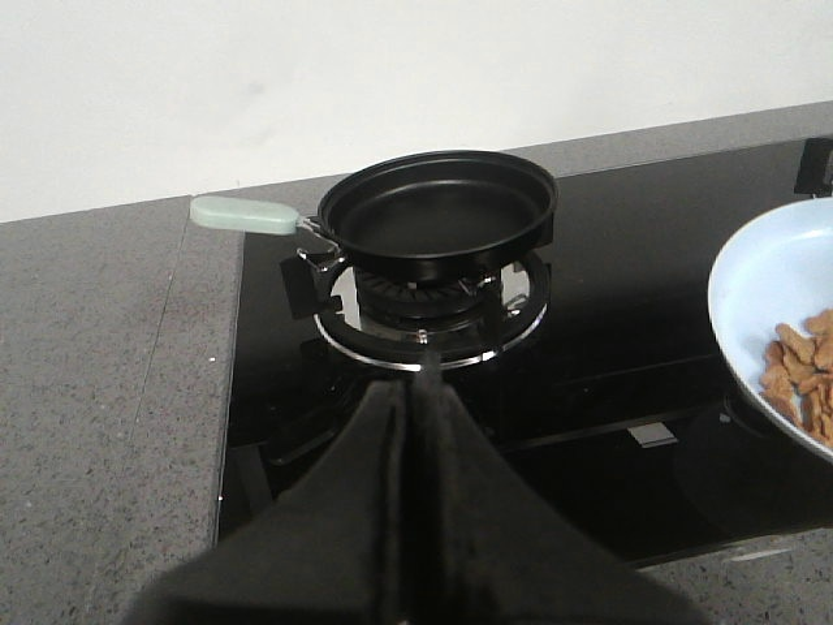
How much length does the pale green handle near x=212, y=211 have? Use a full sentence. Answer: The longest measurement of the pale green handle near x=212, y=211 is around 63 mm.
